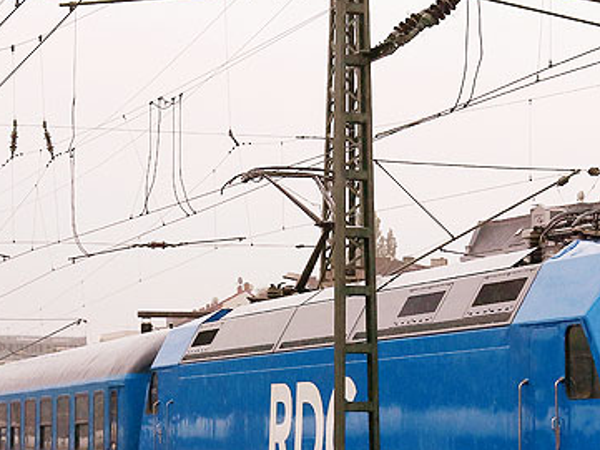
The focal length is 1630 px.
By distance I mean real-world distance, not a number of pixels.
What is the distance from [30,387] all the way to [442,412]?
17.5 meters

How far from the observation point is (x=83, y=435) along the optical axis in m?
25.4

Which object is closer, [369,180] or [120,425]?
[369,180]

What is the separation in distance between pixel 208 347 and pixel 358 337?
478cm

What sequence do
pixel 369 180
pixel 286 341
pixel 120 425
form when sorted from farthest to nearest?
pixel 120 425
pixel 286 341
pixel 369 180

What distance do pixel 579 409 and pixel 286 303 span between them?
686cm

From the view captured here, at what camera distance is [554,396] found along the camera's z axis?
11354 mm

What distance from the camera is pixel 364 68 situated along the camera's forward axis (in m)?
13.3

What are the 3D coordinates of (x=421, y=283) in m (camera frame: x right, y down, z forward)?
(1.06, 0.51, 14.26)

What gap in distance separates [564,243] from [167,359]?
975cm

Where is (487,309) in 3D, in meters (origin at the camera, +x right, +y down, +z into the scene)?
(1.46, 0.66, 12.66)

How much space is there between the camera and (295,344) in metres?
16.5

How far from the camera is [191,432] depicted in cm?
1981

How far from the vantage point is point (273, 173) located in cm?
2229

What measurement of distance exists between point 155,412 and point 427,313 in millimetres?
8418

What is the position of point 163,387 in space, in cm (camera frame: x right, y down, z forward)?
(-177, 212, 2117)

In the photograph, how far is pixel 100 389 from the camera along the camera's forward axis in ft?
80.6

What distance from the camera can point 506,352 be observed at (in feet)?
39.9

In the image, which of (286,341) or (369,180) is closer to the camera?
(369,180)

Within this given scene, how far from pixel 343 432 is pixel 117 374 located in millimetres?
11437

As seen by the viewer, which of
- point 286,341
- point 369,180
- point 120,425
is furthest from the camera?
point 120,425

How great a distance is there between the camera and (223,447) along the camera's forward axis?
18.6 metres
